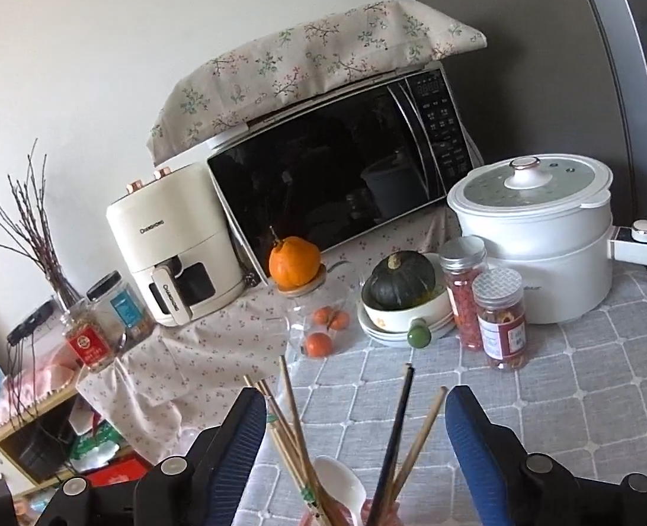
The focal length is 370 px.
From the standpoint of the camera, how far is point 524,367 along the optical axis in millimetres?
387

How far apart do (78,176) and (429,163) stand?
2.894ft

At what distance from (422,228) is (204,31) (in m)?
0.74

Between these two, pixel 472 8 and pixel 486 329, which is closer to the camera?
pixel 486 329

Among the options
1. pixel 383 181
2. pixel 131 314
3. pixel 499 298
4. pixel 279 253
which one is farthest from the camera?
pixel 131 314

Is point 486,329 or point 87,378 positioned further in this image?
point 87,378

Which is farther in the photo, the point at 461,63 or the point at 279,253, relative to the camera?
the point at 461,63

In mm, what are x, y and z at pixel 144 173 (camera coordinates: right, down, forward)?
(-468, -239, 852)

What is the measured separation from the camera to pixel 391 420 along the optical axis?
411 mm

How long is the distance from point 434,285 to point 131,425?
75.1 centimetres

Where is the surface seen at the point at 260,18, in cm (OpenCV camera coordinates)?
(-17.5, -63.0, 77.6)

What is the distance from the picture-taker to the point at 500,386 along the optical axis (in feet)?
1.25

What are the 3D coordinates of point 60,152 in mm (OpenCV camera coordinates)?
(-730, -322, 782)

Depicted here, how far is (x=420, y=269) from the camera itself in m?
0.51

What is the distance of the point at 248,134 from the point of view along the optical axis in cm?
58.1

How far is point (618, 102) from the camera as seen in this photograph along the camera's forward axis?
1.311 ft

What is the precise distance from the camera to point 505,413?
346 millimetres

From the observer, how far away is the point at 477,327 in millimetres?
430

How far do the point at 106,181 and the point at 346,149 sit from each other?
2.152ft

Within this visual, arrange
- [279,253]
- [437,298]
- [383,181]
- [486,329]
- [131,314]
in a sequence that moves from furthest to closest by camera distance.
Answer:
1. [131,314]
2. [383,181]
3. [279,253]
4. [437,298]
5. [486,329]

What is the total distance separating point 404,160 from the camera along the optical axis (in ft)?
2.08

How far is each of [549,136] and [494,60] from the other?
21.0cm

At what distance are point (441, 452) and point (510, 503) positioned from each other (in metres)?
0.33
